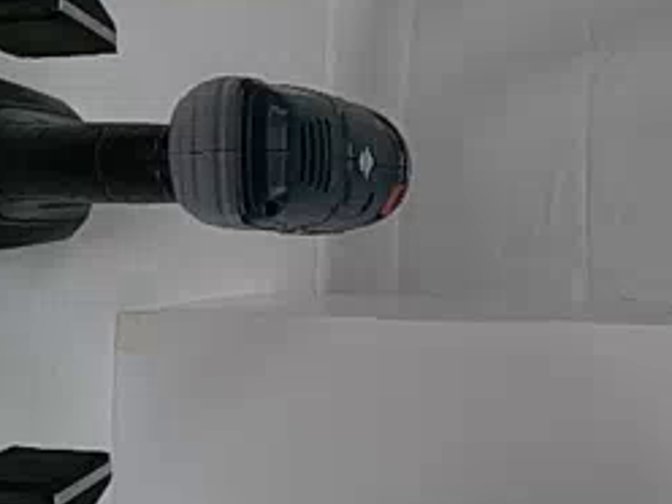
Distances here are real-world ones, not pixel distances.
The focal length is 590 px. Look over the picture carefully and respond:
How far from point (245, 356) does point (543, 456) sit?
175mm

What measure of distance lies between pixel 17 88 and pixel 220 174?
0.13 metres

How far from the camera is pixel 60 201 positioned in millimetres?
222

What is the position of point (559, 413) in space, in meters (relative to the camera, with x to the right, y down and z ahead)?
(0.121, 0.088, 0.307)

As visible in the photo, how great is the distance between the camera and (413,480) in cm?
32.0

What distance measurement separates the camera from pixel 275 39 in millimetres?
670

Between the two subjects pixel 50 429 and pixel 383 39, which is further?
pixel 383 39

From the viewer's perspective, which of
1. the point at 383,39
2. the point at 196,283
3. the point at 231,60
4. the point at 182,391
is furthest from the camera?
the point at 383,39

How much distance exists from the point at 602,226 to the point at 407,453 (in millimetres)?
673

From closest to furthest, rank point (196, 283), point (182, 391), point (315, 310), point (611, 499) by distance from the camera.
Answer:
point (611, 499) → point (182, 391) → point (315, 310) → point (196, 283)

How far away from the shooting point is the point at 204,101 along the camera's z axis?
16.4cm

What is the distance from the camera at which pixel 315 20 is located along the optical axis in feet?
2.79

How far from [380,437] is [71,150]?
0.704 ft

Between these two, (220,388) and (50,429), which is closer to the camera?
(50,429)

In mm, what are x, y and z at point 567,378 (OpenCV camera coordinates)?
(126, 68, 307)

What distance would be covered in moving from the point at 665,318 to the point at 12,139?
357 millimetres

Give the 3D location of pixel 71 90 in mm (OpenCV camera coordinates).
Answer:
(-138, -85, 320)

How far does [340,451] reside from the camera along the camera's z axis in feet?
1.08

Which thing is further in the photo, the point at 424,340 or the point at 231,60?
the point at 231,60

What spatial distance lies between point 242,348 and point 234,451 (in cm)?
5.9

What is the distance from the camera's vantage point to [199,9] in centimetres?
47.3

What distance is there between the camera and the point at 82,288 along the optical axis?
0.33 m

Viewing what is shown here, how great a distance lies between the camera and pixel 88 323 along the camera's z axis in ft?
1.10
